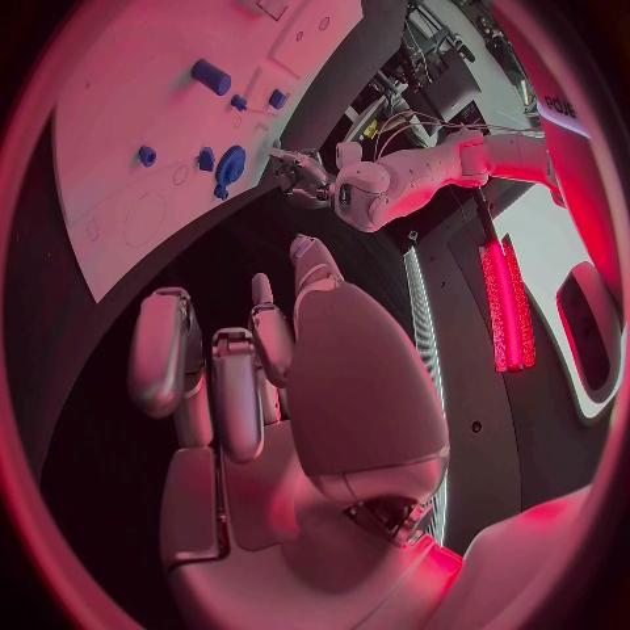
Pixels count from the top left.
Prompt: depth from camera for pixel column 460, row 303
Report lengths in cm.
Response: 135.2 cm

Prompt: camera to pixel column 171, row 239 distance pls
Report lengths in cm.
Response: 22.8 cm

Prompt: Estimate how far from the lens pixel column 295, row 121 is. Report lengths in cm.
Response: 31.0 cm

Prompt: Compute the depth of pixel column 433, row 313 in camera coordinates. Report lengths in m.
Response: 1.589 m

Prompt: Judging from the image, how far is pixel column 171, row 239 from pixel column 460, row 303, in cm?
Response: 202.2 cm

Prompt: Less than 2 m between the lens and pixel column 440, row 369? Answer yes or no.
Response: yes

